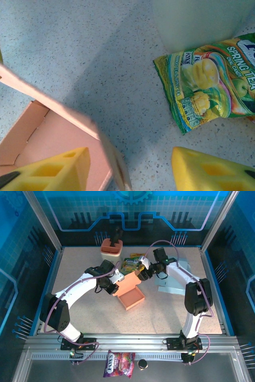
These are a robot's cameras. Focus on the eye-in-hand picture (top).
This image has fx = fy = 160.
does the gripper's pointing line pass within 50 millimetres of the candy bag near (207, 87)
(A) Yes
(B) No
B
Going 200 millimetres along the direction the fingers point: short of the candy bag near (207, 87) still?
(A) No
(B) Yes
A
